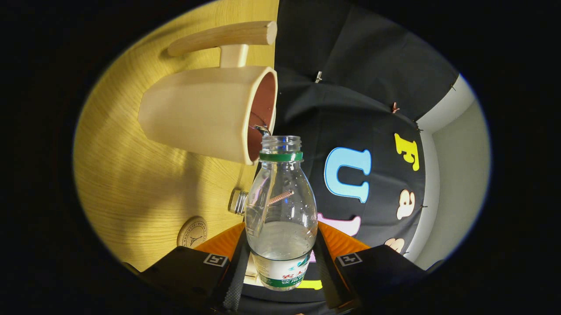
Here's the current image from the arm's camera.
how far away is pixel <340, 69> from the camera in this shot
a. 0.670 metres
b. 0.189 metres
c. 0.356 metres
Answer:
a
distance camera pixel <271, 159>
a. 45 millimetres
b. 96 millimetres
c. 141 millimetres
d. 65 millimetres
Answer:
b
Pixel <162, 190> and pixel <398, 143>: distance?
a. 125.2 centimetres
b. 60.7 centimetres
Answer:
a
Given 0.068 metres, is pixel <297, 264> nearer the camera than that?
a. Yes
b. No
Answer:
b
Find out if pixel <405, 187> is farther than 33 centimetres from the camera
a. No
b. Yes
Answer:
b
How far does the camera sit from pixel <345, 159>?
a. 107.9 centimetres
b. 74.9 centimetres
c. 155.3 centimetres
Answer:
b
